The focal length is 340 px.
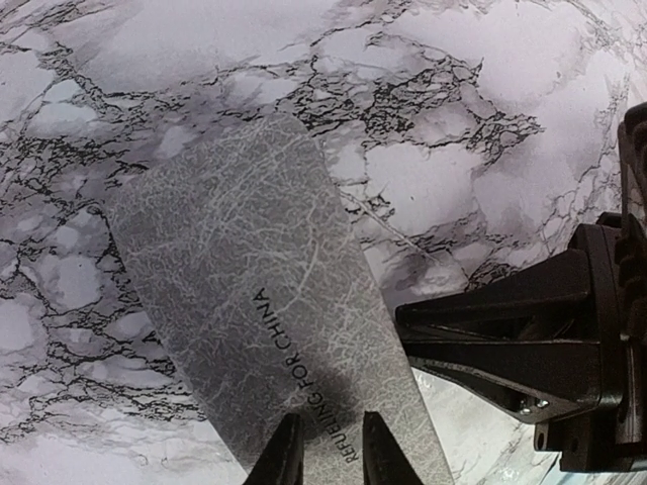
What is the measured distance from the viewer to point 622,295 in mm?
90

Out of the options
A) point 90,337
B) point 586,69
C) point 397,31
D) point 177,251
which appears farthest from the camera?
point 586,69

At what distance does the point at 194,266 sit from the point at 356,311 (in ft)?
0.158

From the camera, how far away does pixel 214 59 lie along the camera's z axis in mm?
122

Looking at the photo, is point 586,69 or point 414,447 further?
point 586,69

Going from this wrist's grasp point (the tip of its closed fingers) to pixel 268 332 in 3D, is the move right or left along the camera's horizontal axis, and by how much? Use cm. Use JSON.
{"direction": "left", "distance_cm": 1.8}

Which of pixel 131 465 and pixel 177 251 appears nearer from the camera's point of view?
pixel 177 251

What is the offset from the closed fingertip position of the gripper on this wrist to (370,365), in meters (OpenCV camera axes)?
(0.012, -0.018, 0.008)

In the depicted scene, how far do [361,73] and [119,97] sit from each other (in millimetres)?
106

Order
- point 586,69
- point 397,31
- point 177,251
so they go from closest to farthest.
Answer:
point 177,251, point 397,31, point 586,69

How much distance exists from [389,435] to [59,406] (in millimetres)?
139

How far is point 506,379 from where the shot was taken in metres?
0.098

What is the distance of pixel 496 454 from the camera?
0.170 meters

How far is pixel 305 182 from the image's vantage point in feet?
0.310

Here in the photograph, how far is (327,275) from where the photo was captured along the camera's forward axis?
97mm

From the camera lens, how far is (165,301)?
0.088 metres

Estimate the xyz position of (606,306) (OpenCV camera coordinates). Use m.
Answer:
(0.095, 0.020, 0.090)

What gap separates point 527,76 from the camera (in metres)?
0.170

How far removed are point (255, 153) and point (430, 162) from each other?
9.0 centimetres

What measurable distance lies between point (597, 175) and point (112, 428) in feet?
1.074

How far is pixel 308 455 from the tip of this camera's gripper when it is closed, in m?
0.017

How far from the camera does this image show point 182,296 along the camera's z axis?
3.50 inches

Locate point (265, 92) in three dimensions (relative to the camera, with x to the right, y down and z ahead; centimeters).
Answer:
(-2.6, -6.5, 12.9)

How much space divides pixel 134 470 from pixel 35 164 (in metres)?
0.140

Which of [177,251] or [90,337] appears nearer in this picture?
[177,251]

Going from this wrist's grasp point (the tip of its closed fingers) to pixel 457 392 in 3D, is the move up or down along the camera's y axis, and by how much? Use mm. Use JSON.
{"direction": "down", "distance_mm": 21}

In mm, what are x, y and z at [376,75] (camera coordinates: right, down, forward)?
(22, -80, 142)
